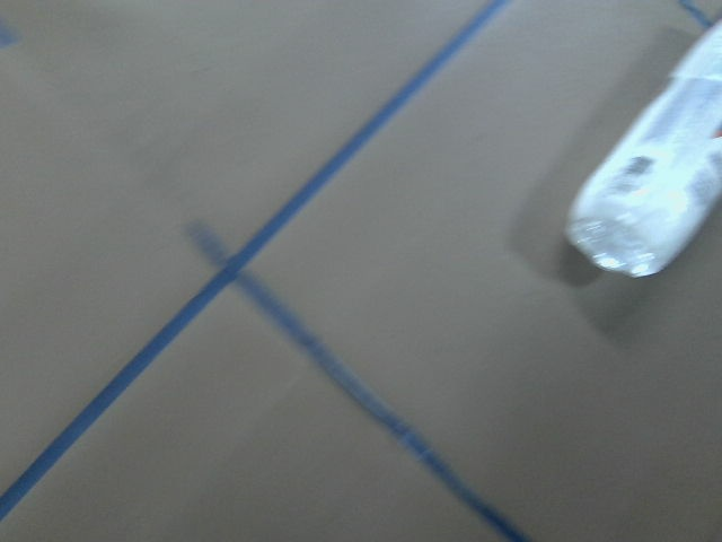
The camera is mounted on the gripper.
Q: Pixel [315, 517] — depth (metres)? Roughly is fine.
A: About 0.34 m.
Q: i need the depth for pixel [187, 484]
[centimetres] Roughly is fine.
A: About 33 cm.
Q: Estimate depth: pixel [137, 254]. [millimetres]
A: About 339 mm.
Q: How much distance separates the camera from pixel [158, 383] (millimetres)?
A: About 333 mm.
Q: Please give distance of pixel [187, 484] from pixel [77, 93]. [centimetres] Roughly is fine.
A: About 26 cm.
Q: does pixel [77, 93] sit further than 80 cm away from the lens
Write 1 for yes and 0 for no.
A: 0
